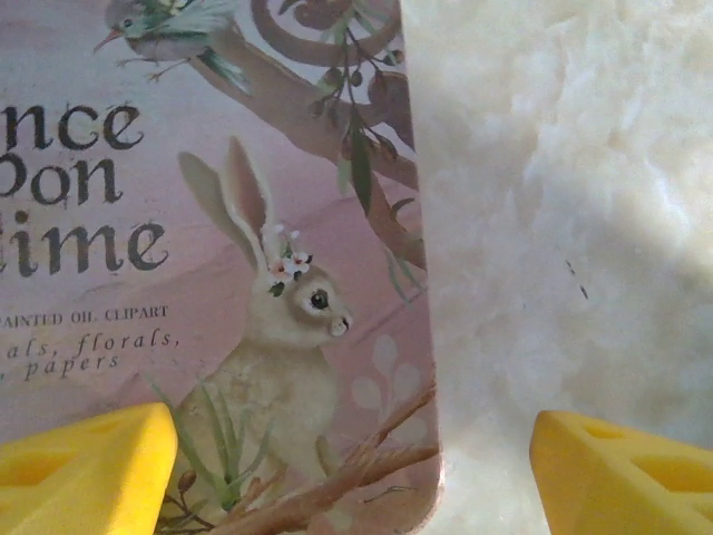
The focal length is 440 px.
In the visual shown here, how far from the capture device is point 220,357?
95 millimetres

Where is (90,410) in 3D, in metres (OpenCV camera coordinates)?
(-0.052, 0.028, 0.087)

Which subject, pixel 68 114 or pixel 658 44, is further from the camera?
pixel 658 44

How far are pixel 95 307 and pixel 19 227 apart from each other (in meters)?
0.025

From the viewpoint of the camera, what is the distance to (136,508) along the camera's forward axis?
0.080 meters

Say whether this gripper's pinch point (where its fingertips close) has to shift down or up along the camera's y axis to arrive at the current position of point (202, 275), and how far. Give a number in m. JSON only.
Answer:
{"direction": "up", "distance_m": 0.033}

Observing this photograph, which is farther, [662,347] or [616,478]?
[662,347]

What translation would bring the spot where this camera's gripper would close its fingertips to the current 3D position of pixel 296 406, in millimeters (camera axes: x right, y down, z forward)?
(-12, -4, 3)

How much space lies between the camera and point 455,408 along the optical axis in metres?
0.194

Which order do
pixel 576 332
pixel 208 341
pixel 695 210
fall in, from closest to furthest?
1. pixel 208 341
2. pixel 576 332
3. pixel 695 210

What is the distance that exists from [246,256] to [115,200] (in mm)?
32

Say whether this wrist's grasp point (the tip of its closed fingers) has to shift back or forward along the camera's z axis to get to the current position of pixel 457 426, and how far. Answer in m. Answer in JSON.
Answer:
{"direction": "forward", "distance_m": 0.100}

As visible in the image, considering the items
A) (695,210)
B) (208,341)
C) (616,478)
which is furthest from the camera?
(695,210)

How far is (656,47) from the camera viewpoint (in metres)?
0.239

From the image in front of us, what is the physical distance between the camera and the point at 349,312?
102 millimetres

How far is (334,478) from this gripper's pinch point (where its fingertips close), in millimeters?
13

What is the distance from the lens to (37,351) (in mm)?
88

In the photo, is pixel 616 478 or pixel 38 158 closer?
pixel 616 478

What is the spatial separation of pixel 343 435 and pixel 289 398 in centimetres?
1.5

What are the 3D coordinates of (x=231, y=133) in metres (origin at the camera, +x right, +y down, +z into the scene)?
(-0.027, -0.032, 0.102)

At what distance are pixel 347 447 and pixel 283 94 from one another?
0.083 metres

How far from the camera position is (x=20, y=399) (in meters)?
0.087

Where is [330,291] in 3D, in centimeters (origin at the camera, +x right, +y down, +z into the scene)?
(-0.4, 0.5, 10.2)

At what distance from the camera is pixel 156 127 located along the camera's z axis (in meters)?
0.100

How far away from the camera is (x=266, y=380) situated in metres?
0.097

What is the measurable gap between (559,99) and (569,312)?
0.109m
